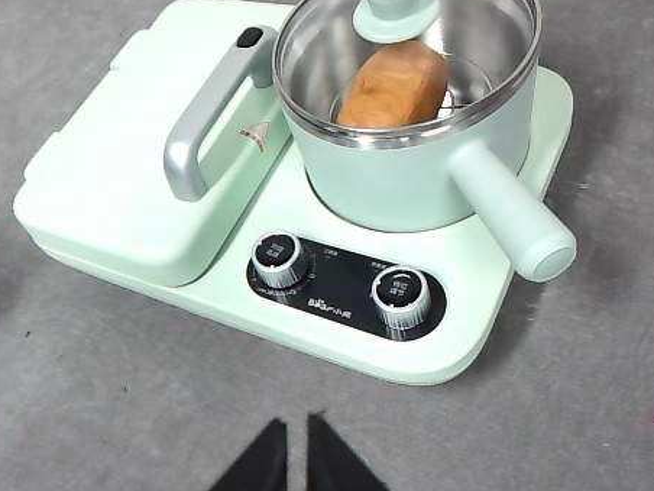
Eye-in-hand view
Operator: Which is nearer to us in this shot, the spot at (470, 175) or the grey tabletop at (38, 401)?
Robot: the spot at (470, 175)
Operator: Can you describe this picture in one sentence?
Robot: A pale green countertop cooking appliance with a covered section on one side and a pot holding an orange-brown object on the other sits on a grey surface.
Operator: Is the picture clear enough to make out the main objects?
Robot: Yes, the main objects are evenly lit and easy to make out, though fine text is hard to read.
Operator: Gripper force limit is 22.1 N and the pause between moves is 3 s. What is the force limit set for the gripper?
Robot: 22.1 N
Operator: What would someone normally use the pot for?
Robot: Cooking or heating food
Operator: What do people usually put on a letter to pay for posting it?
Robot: A postage stamp
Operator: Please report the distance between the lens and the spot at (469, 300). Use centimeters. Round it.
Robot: 39 cm
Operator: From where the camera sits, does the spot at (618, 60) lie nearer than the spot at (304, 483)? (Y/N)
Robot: N
